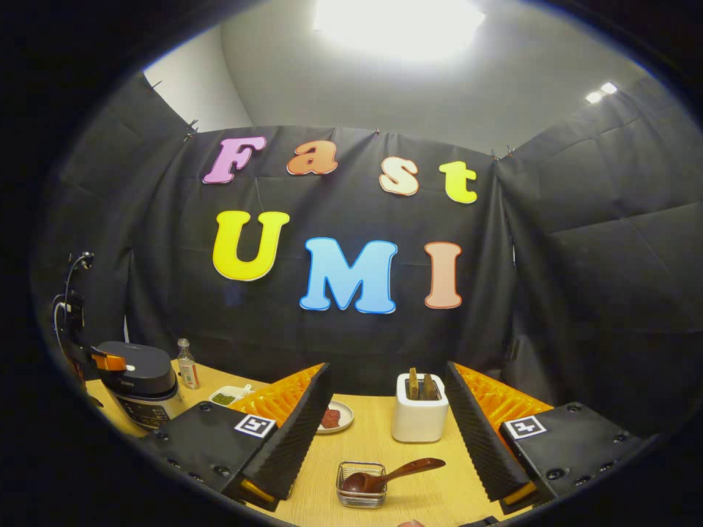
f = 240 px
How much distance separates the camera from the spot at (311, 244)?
Depth: 0.966 meters.
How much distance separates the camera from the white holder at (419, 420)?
Depth: 0.399 meters.
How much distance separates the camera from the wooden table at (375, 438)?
Depth: 0.443 meters.
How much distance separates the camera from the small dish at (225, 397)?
Depth: 0.565 meters.
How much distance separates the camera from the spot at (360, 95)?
Depth: 2.150 meters.
